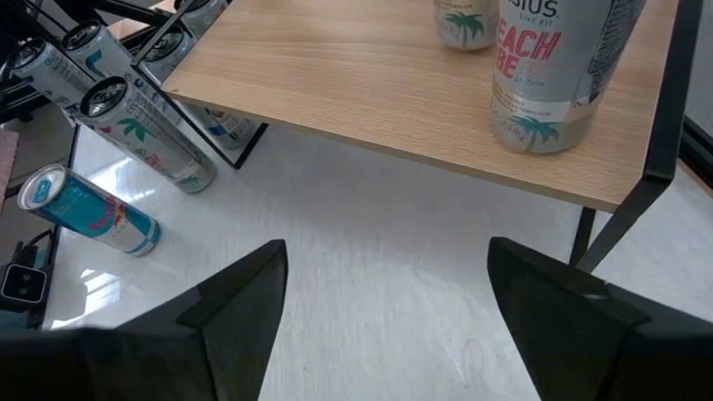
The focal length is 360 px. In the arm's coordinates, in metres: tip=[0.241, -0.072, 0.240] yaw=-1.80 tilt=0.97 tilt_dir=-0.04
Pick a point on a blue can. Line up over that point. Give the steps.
Blue can: pixel (90, 209)
Spot straight below the gripper: (440, 374)
Error right in the picture ≈ -0.328 m
Error up in the picture ≈ 0.148 m
Picture right, in the arm's axes = (cos(yaw), sin(yaw)) = (cos(-1.80), sin(-1.80)) = (-0.227, -0.974)
Picture up, in the arm's axes = (-sin(yaw), cos(yaw)) = (0.974, -0.227)
Move = error right × picture right + error up × picture up = -0.328 × (-0.227, -0.974) + 0.148 × (0.974, -0.227) = (0.219, 0.286) m
Target = tip + move = (0.241, -0.072) + (0.219, 0.286) = (0.460, 0.214) m
Length of the move = √(0.219² + 0.286²) = 0.360 m
Lined up before moving (within 0.02 m)? 0.360 ≥ 0.02, so no
